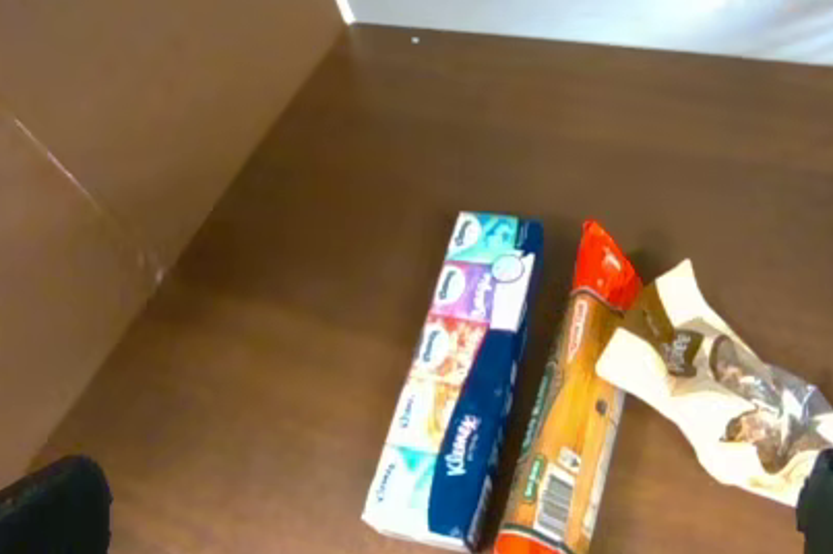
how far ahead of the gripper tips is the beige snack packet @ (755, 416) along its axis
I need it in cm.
28.8
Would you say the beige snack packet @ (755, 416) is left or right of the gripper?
right
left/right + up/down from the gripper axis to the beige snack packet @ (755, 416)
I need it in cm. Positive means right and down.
(18.7, 22.7)
